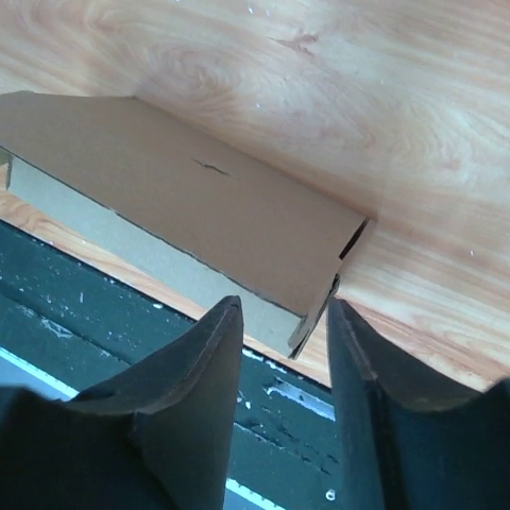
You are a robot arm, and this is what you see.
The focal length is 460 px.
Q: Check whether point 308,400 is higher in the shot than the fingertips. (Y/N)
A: N
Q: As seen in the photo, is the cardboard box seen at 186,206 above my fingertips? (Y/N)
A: Y
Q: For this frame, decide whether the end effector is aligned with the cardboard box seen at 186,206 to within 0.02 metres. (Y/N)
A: N
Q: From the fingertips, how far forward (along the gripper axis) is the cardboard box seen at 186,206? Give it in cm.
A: 5.3 centimetres
